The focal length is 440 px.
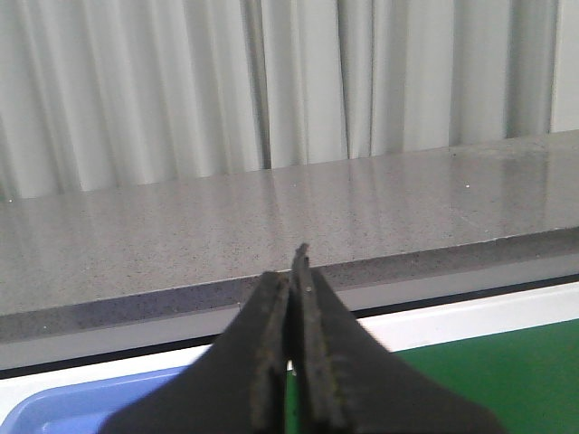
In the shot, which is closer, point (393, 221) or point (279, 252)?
point (279, 252)

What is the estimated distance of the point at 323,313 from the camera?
0.092m

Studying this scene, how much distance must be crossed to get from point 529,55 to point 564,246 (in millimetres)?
782

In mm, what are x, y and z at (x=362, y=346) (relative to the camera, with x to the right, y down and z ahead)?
(13, 27, 79)

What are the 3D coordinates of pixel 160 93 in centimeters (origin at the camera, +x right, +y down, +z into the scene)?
(-33.4, -26.6, 114.6)

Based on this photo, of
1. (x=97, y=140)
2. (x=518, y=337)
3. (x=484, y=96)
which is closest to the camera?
(x=518, y=337)

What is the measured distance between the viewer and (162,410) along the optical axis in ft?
0.206

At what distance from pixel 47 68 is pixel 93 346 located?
764 millimetres

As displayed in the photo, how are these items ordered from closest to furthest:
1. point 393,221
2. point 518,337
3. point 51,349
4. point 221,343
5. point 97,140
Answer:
1. point 221,343
2. point 518,337
3. point 51,349
4. point 393,221
5. point 97,140

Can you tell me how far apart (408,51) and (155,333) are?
968 millimetres

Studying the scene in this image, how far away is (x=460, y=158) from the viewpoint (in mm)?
1130

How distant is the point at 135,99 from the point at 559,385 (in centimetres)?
103.3

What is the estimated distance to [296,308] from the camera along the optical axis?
0.107 meters

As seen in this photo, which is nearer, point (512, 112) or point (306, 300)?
point (306, 300)

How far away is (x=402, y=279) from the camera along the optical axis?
0.643 m

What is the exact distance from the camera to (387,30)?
1149 mm

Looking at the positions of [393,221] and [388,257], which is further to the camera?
[393,221]

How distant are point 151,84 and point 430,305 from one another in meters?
0.847

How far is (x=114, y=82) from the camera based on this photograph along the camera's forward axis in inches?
43.69

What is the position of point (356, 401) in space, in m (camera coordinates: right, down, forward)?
(0.009, 0.029, 0.063)

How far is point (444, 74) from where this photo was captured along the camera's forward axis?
120.7cm

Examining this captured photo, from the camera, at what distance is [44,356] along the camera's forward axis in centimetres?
60.8

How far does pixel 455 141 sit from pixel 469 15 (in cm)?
34.0
